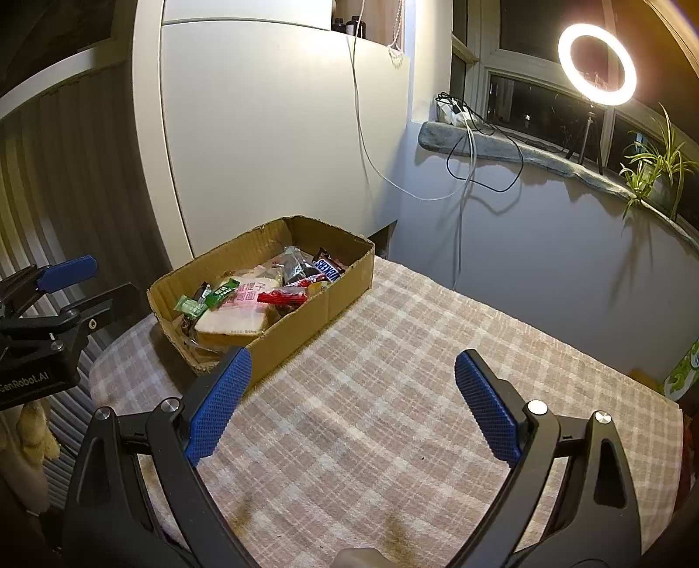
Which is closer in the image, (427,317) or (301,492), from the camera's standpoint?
(301,492)

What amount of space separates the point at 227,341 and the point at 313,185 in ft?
1.173

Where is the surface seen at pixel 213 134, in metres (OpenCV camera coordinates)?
(-0.190, -0.195, 0.299)

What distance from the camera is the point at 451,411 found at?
22.2 centimetres

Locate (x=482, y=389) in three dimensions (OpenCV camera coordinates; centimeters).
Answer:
(4.3, 3.7, 7.5)

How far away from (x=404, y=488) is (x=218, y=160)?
1.439ft

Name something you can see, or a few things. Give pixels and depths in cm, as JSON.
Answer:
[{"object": "checked tablecloth", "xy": [415, 350], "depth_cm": 28.4}]

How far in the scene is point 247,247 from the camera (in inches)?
14.60

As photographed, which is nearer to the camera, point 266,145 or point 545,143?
point 266,145

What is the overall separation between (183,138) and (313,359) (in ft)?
1.052

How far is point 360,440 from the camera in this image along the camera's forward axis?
0.201 m

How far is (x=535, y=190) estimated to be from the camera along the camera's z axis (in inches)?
20.57

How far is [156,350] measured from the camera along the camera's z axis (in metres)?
0.256

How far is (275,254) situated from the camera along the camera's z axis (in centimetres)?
41.3

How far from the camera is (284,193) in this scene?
1.488 ft

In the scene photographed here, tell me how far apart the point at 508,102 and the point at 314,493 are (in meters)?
1.570

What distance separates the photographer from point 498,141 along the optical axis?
528 mm

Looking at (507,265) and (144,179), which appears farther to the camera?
(507,265)
